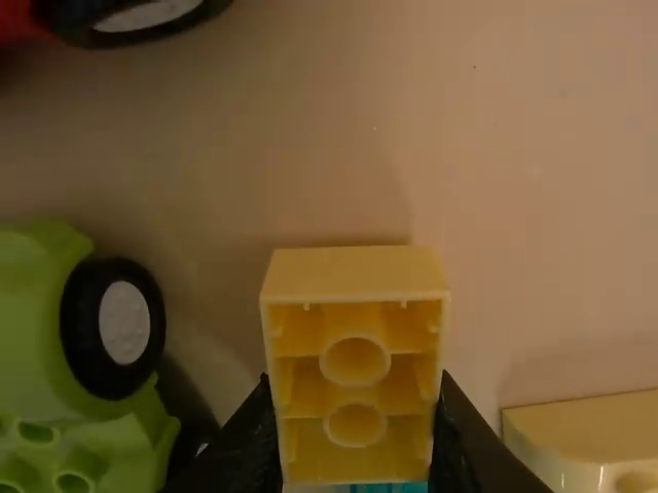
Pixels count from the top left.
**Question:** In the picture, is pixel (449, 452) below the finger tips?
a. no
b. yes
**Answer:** b. yes

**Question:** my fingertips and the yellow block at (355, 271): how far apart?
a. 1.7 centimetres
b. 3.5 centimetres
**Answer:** b. 3.5 centimetres

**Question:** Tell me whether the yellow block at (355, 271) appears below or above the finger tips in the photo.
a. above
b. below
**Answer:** a. above

